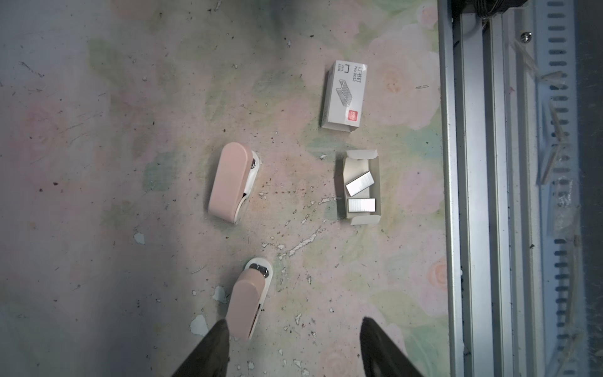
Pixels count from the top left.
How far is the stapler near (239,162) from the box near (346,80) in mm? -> Around 122mm.
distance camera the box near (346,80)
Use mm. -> Roughly 195mm from the viewpoint.
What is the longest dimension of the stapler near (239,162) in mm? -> 60mm.
